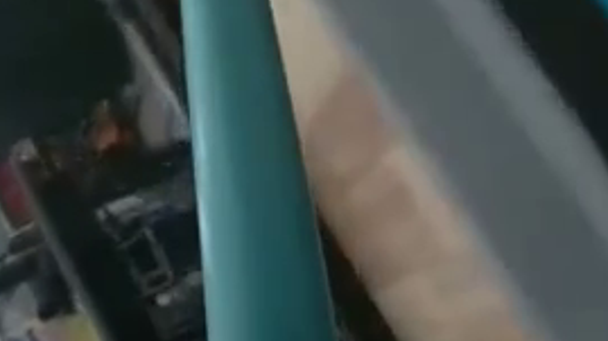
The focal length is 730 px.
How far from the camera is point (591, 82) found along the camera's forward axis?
0.167 metres

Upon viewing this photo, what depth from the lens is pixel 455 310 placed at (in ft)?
0.977

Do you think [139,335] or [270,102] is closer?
[270,102]

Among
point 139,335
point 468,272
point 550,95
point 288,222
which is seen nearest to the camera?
point 288,222

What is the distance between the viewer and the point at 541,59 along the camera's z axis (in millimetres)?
177

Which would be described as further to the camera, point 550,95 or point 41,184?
point 41,184

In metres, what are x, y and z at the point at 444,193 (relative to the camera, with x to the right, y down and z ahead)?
(0.038, 0.007, 0.215)

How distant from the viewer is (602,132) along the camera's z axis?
0.556ft

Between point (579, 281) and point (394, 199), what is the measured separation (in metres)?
0.110

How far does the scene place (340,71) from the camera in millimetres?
292

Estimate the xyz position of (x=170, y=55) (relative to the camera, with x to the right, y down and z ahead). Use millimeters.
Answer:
(-82, -69, 446)

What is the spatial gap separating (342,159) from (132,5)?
0.696 feet

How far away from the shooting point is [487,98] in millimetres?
208

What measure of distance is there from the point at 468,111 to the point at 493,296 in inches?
3.33

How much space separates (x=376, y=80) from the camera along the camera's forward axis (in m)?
0.220

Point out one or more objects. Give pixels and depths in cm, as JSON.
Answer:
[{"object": "teal-handled utensil", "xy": [252, 292], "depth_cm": 6.9}]

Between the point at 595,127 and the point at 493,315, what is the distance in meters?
0.119

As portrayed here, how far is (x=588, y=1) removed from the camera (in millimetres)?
156
